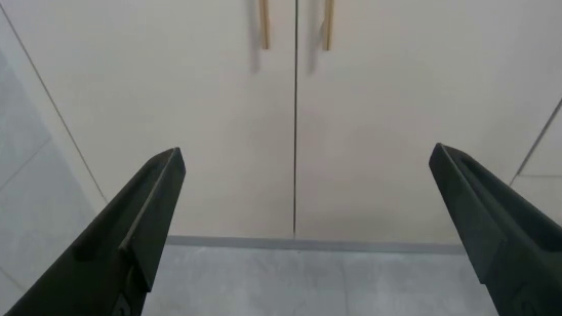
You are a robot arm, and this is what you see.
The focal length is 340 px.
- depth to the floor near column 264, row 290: 73.8 centimeters
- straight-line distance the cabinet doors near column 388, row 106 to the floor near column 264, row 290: 49.4 centimeters
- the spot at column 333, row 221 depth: 67.3 centimeters
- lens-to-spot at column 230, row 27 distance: 43.9 centimeters
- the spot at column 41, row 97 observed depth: 52.8 centimeters
